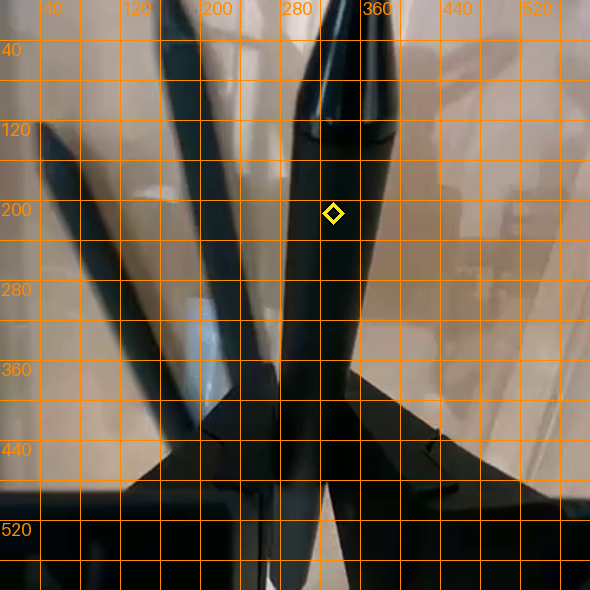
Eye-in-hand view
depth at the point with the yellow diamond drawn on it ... 2.2 inches
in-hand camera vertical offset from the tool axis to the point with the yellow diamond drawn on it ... Up 1.8 inches
